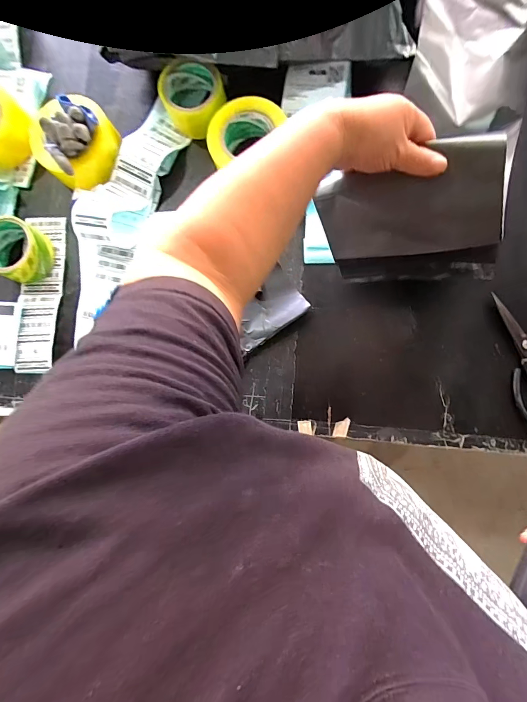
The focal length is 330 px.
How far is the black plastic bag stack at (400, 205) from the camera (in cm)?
39.3
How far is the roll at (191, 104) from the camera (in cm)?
53.5
